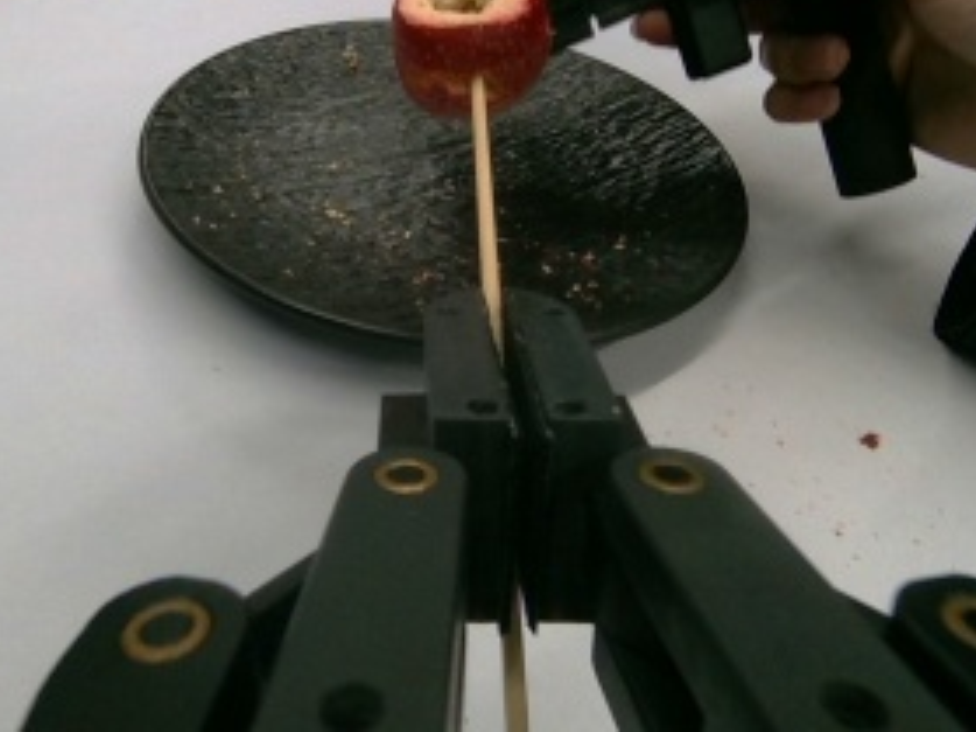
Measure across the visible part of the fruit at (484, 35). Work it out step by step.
Physical span ≈ 3.5 cm
Edges: (393, 35), (550, 35)
Span in the image = 550 - 393 = 157 px
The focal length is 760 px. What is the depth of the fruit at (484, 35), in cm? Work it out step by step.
Distance from the camera = focal length × physical span / span in the image = 760 × 3.5 / 157 = 16.9 cm
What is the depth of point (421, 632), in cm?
5.4
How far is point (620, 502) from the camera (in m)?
0.069
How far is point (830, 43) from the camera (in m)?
0.232
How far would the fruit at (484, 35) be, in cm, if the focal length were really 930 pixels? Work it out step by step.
Distance from the camera = focal length × physical span / span in the image = 930 × 3.5 / 157 = 20.7 cm
